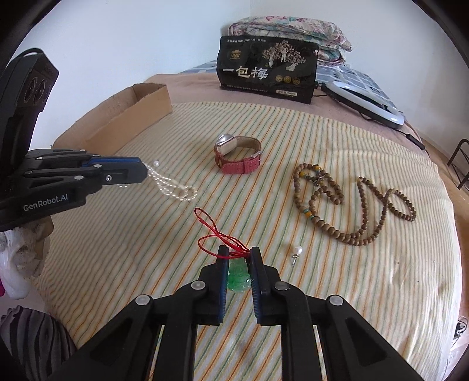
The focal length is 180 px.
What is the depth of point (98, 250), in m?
0.16
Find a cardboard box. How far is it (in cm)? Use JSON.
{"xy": [114, 122], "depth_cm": 22.7}
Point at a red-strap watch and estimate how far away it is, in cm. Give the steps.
Location: (227, 142)
Endpoints: (214, 153), (260, 156)
Size in pixels = sqrt((260 - 214)^2 + (156 - 153)^2) = 46 px
True size ≈ 5.3 cm
Distance = focal length * true size / size in pixels = 180 * 5.3 / 46 = 20.7 cm
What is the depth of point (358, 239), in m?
0.15
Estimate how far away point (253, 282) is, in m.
0.09
